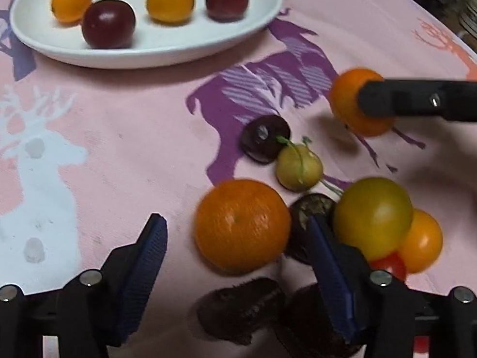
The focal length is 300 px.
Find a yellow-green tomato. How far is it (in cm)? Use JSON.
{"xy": [374, 218], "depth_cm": 11.0}
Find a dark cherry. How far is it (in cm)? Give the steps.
Position in the image: (265, 138)
Edges: (250, 157), (278, 115)
Apparent size = sqrt((278 - 250)^2 + (157 - 115)^2) = 50 px
Actual size ≈ 2.9 cm
Depth = focal length * actual size / apparent size = 300 * 2.9 / 50 = 17.4 cm
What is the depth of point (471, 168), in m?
0.205
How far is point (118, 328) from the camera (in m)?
0.061
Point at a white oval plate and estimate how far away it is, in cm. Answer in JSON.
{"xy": [144, 58], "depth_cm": 17.1}
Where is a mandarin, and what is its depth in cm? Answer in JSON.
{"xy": [243, 225], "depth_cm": 12.1}
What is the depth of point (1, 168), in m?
0.141
